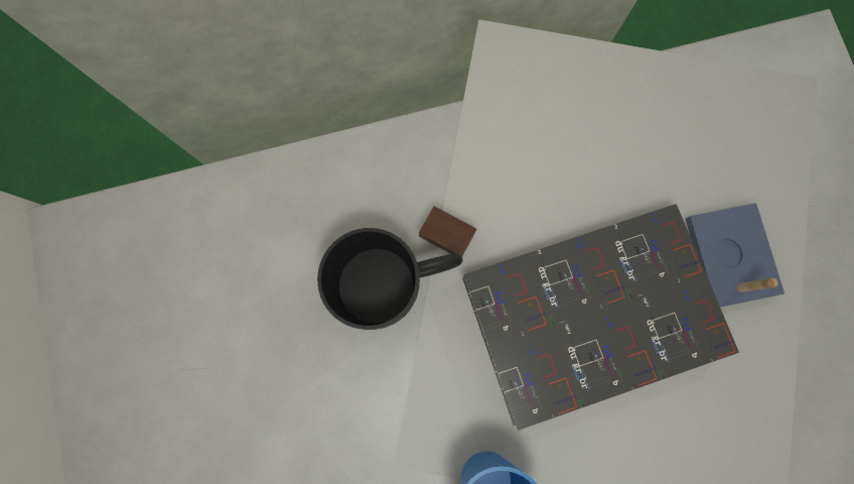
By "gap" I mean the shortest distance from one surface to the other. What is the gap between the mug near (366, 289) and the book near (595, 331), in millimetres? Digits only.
10

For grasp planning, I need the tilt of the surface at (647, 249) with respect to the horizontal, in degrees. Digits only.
0

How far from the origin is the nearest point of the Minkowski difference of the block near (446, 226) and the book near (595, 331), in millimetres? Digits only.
18

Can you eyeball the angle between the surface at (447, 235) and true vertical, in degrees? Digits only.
90

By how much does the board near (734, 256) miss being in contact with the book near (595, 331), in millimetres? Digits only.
5

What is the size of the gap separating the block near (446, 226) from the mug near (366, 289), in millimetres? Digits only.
9

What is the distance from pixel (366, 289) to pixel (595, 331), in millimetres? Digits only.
224

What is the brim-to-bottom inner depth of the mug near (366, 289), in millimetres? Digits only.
72

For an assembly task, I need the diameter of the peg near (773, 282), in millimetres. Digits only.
9

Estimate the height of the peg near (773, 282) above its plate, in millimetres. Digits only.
50

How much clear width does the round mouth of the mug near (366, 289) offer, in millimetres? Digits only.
82

